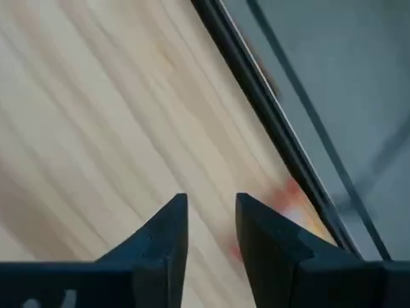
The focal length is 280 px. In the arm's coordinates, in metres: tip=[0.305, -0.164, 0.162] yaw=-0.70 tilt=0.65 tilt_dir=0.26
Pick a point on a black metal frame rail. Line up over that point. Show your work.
Black metal frame rail: pixel (259, 111)
Where the gripper would land: (126, 201)
Error right in the picture: about 0.159 m
Error up in the picture: about 0.111 m
Picture right, in the arm's axes = (cos(yaw), sin(yaw)) = (cos(-0.70), sin(-0.70)) = (0.765, -0.644)
Picture up, in the arm's axes = (-sin(yaw), cos(yaw)) = (0.644, 0.765)
Move = error right * picture right + error up * picture up = 0.159 * (0.765, -0.644) + 0.111 * (0.644, 0.765) = (0.193, -0.017) m
Target = tip + move = (0.305, -0.164) + (0.193, -0.017) = (0.498, -0.181) m
Length of the move = sqrt(0.193^2 + (-0.017)^2) = 0.194 m
Already lined up (within 0.02 m)? 0.194 >= 0.02, so no
